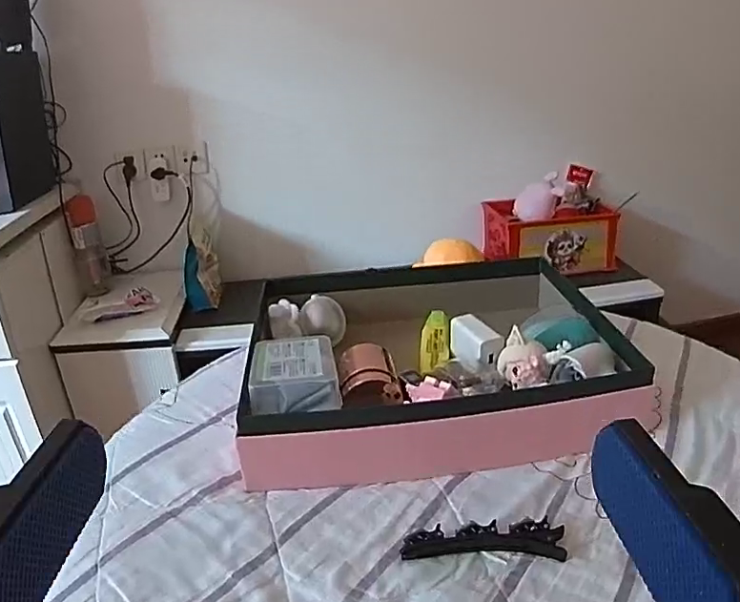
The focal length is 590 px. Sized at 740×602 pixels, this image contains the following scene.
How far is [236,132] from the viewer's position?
1.43m

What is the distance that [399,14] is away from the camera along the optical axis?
137.2 cm

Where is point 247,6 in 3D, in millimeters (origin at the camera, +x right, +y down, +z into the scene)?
(-304, -734, 1315)

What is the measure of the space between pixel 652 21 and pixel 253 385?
5.453 feet

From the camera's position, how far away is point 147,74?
134.2 cm

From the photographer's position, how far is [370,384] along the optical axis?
40.2cm

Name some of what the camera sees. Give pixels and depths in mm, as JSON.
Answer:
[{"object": "black toothed hair clip", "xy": [483, 540], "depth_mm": 306}]

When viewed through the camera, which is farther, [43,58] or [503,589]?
[43,58]

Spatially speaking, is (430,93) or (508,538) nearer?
(508,538)

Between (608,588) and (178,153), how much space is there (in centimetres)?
141.8

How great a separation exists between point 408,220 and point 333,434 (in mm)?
1261

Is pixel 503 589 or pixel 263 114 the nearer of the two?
pixel 503 589

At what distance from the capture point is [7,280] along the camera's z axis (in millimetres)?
1012

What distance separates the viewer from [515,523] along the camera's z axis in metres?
0.31

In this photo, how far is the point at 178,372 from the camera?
1.25 metres

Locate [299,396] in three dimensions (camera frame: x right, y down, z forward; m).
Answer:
(-0.045, 0.062, 0.376)

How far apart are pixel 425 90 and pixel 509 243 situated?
45.2 cm

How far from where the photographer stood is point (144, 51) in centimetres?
131.8
